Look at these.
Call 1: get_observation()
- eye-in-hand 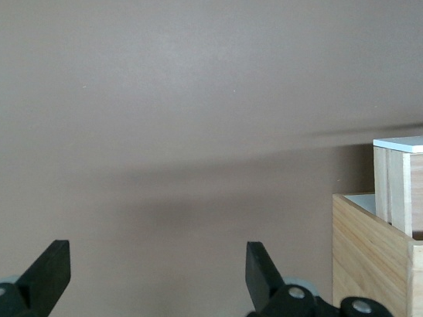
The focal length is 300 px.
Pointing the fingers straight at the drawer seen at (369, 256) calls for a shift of three hundred two millimetres to the right and one hundred forty-nine millimetres down.
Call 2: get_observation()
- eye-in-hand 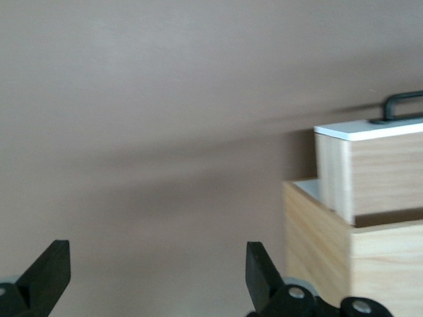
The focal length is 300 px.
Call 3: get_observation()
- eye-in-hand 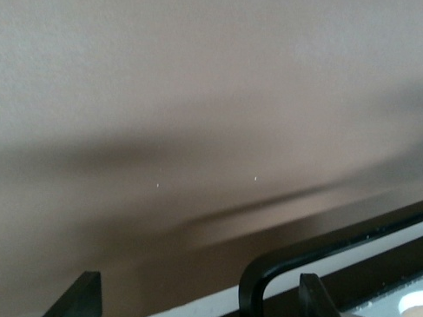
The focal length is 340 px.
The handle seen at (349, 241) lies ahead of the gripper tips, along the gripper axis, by twenty-four millimetres.
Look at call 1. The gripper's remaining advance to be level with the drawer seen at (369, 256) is two hundred seventy-eight millimetres.
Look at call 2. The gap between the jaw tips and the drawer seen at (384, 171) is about three hundred sixty-two millimetres.
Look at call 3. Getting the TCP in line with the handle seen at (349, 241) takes eighty-one millimetres to the right and eleven millimetres up.
